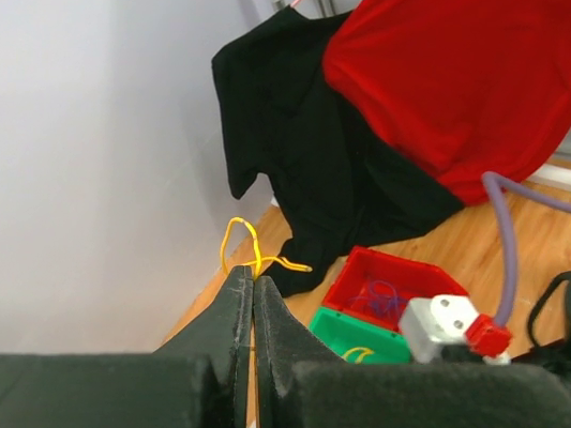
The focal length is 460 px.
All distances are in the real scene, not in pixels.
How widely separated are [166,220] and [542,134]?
0.608m

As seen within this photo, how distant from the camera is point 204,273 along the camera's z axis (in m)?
0.920

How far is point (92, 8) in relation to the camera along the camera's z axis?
24.48 inches

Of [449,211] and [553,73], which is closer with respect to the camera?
[553,73]

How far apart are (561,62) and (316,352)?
0.706 m

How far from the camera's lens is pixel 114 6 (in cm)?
64.4

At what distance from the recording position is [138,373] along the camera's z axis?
1.29 inches

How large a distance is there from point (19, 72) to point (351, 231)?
0.579 meters

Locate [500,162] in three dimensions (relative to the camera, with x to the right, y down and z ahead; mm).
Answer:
(344, -83, 765)

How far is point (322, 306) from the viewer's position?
0.716m

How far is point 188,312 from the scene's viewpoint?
914mm

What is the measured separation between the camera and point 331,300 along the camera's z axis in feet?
2.381

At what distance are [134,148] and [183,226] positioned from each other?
0.184 meters

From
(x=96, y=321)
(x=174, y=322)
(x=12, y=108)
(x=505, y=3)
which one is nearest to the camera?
(x=12, y=108)

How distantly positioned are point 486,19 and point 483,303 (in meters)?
0.406

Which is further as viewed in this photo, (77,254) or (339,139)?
(339,139)

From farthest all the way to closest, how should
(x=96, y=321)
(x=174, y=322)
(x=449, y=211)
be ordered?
(x=174, y=322) → (x=449, y=211) → (x=96, y=321)

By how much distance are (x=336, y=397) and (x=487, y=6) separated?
71.2 centimetres

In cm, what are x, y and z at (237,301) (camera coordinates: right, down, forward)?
(-1.2, 2.1, 11.2)

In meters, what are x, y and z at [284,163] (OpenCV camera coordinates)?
(-0.003, -0.084, 0.771)

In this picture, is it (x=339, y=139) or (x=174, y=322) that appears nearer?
(x=339, y=139)

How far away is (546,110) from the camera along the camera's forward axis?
0.681m

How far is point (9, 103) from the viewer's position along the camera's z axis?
572 mm
